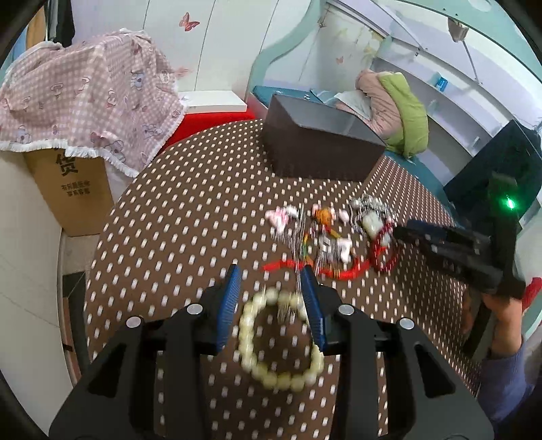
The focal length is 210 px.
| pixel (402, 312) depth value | 160 millimetres |
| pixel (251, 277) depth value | 150 millimetres |
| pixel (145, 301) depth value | 114 millimetres |
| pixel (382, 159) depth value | 367 millimetres |
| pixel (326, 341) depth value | 61 millimetres |
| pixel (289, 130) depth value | 194 millimetres |
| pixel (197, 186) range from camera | 193 millimetres |
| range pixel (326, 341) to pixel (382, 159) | 403 millimetres |
